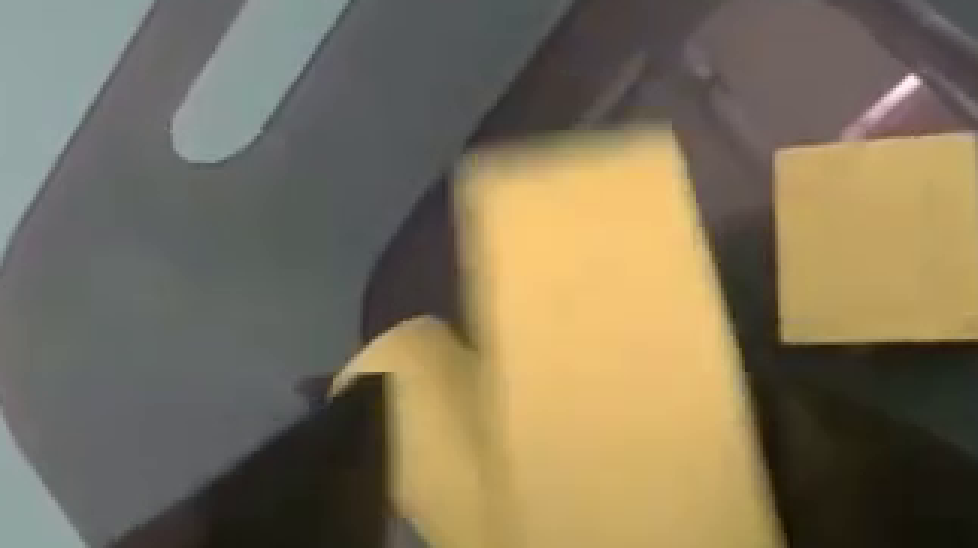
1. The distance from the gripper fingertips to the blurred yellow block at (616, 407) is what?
0.6 cm
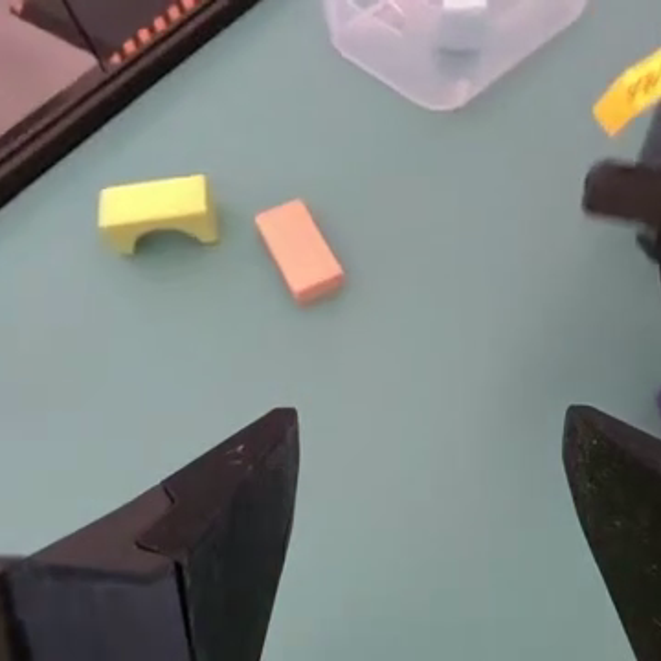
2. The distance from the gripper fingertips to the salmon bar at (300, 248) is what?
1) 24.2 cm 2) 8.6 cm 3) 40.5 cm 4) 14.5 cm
1
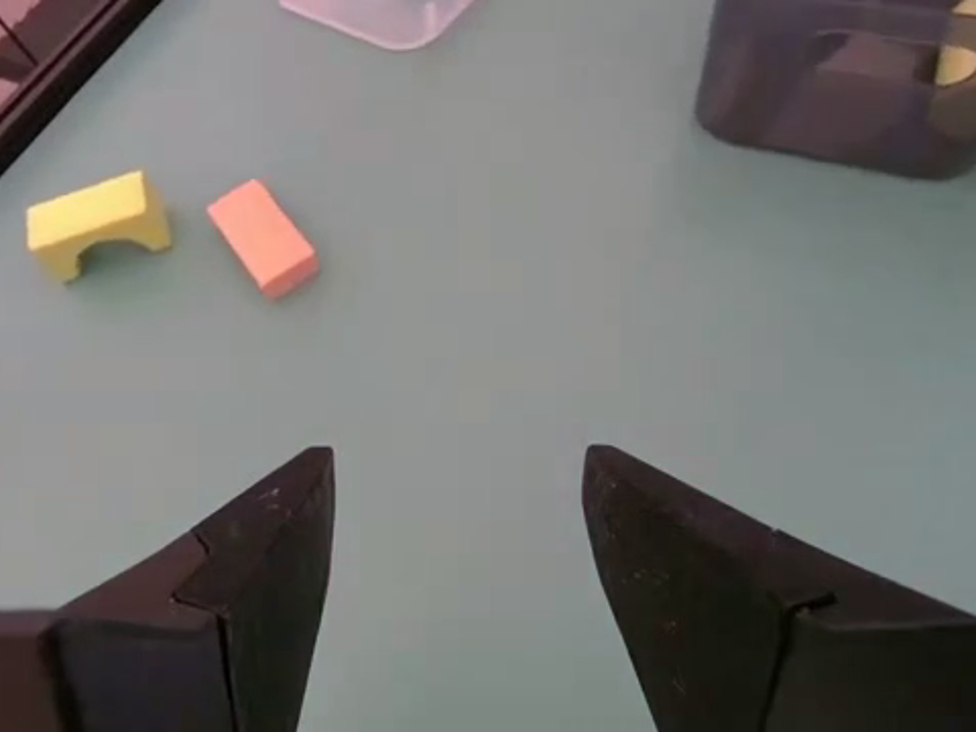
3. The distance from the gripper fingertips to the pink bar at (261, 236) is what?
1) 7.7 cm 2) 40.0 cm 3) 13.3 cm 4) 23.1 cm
4
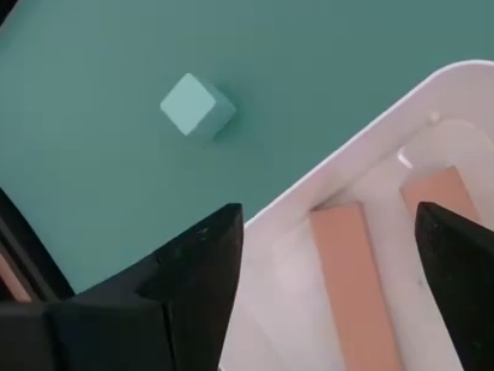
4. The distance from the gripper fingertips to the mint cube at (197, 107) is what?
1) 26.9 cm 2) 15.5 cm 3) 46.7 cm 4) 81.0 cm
2
